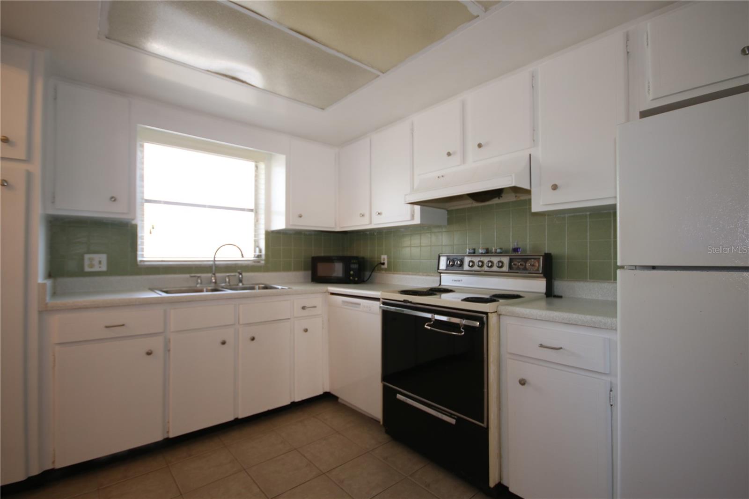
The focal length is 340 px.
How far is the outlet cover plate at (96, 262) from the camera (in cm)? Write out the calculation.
Endpoints: (83, 262), (107, 262)
Physical span ≈ 15.7 cm
Apparent span = 107 − 83 = 24 px
Distance = focal length × physical span / apparent span = 340 × 15.7 / 24 = 222.4 cm
